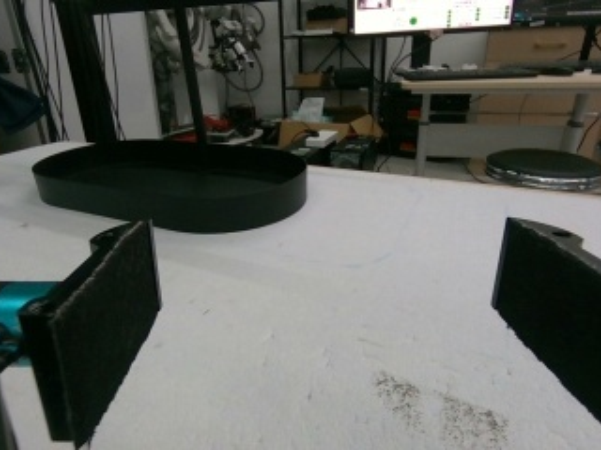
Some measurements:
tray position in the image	(166, 197)
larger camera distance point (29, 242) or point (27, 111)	Point (27, 111)
